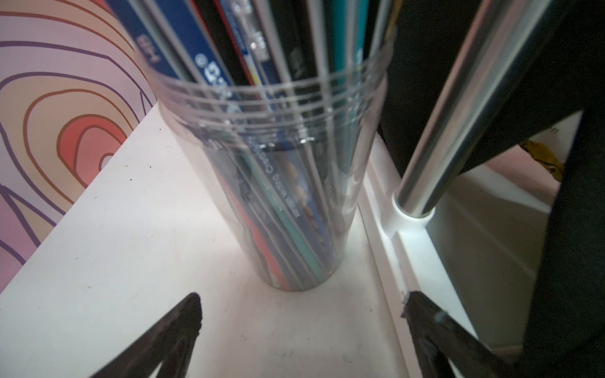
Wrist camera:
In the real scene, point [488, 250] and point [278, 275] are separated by 0.166 metres, point to point.
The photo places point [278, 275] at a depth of 0.134 metres.
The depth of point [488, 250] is 0.167 metres.
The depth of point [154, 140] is 0.275 metres.
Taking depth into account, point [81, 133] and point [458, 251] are 0.450 metres apart.
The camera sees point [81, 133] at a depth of 0.281 metres.
